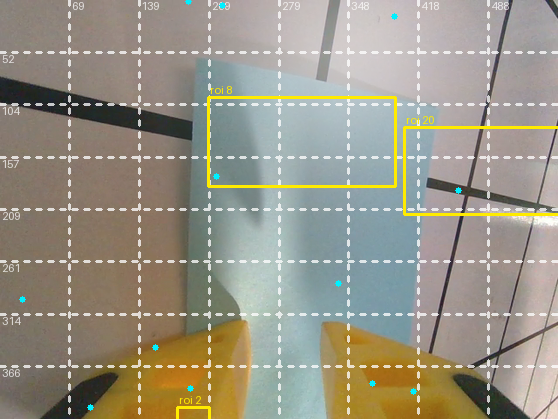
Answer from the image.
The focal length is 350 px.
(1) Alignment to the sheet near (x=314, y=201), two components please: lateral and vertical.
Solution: Roughly 0.009 m to the right and 0.031 m up.
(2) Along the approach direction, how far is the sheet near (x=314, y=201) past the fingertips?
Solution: Around 0.022 m to go.
